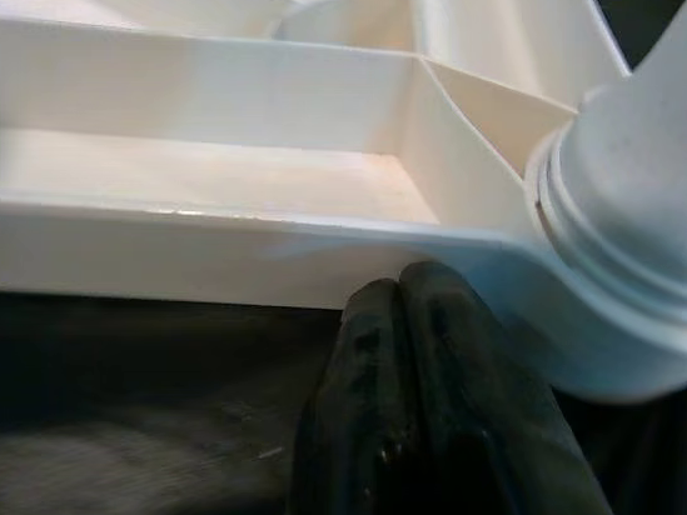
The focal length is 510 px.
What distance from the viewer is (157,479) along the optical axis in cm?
8.8

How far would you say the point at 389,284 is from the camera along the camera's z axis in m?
0.081

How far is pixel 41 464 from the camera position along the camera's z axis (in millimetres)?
89

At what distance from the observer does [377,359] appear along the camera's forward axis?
68 millimetres

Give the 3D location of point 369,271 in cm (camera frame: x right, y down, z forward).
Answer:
(0.5, 0.3, 9.4)

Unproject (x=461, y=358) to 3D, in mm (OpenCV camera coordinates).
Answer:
(17, 14, 72)

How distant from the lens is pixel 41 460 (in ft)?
0.293

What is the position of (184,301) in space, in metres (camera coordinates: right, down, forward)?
(-0.032, 0.009, 0.105)

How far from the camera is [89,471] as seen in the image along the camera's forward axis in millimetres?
88

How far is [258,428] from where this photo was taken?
94 mm

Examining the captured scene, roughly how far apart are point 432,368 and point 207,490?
47 millimetres

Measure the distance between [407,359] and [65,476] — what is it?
0.063m

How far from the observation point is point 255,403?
0.096 meters

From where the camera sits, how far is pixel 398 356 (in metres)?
0.071

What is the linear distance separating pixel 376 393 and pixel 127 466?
56 millimetres

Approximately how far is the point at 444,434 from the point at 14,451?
7.5 centimetres
